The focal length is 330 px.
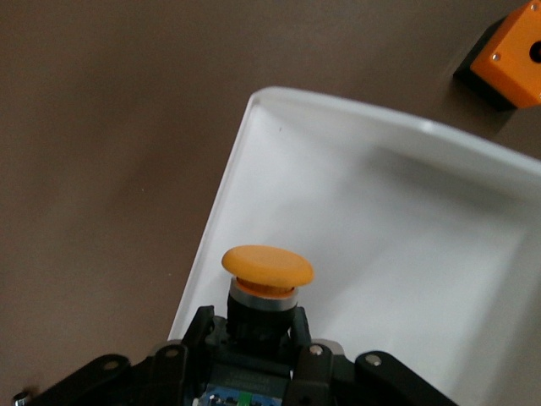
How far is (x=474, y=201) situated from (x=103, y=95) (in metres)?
0.390

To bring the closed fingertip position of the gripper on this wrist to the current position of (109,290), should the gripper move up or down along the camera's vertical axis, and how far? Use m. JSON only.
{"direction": "down", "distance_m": 0.049}

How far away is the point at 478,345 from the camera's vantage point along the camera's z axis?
0.640 ft

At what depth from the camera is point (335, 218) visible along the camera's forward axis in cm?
18.3

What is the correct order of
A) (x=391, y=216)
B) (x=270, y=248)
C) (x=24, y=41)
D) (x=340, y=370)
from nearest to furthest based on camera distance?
(x=340, y=370) → (x=270, y=248) → (x=391, y=216) → (x=24, y=41)

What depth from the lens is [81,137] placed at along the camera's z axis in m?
0.386

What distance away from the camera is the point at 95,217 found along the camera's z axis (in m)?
0.399

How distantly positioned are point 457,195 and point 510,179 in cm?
2.7

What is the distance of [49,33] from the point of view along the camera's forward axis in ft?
1.213

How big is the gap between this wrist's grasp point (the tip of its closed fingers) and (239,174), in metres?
0.077

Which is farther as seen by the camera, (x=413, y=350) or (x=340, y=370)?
(x=413, y=350)

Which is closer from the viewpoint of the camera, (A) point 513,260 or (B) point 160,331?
(A) point 513,260

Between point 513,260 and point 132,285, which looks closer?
point 513,260

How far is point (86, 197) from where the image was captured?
0.395 m

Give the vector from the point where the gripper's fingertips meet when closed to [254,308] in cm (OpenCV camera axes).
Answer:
(0.4, -2.0, -3.9)

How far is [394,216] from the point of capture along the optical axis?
7.22 inches

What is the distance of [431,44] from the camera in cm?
38.2

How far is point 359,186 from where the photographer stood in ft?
0.594

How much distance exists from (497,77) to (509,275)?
25.1cm

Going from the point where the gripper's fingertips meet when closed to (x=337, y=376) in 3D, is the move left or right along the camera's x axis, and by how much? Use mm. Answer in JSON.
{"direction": "right", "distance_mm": 32}

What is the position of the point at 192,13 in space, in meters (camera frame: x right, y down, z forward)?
(-0.092, -0.218, 0.371)

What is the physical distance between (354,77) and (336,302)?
0.958ft

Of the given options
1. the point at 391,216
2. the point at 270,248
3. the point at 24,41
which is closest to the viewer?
the point at 270,248

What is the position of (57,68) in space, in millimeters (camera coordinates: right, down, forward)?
(-249, -158, 375)

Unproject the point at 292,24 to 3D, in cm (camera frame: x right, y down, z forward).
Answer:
(2.3, -20.8, 37.7)

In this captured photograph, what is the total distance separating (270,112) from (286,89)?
233mm

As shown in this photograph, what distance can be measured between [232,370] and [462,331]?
0.148m
